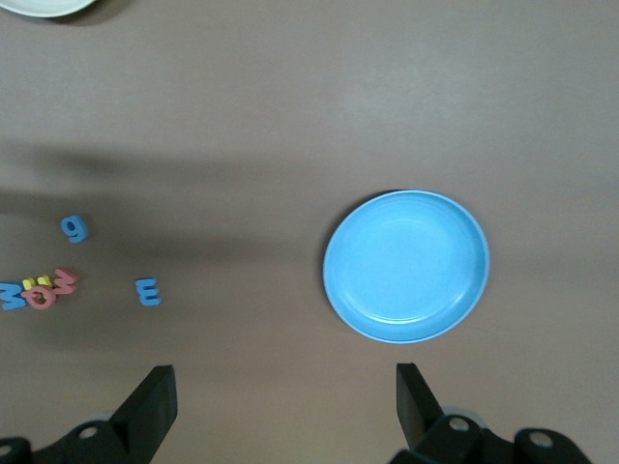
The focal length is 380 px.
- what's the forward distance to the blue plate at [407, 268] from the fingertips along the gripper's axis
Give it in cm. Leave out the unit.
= 30.2
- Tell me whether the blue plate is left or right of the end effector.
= right
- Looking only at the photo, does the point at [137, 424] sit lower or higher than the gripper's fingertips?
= lower
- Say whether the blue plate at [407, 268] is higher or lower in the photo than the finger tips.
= higher
